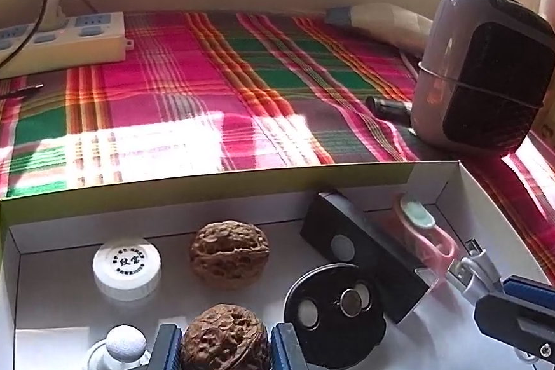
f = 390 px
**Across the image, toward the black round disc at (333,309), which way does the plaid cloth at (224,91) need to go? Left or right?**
Right

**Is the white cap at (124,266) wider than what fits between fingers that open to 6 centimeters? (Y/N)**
N

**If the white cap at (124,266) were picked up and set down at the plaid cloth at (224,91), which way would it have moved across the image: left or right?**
Right

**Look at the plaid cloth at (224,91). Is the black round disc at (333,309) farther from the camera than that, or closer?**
Closer

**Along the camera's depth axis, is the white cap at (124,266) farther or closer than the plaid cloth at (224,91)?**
Closer

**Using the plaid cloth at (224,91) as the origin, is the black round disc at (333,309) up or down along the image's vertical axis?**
Down

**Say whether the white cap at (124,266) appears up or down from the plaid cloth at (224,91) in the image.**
Down

